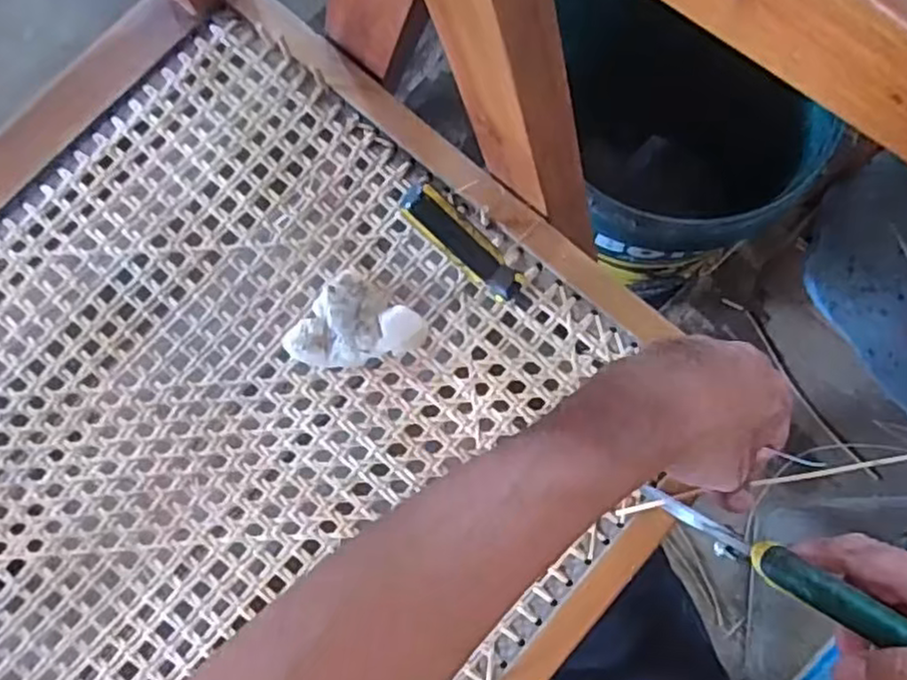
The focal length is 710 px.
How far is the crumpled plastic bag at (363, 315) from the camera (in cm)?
42.1
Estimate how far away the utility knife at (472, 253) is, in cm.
41.6
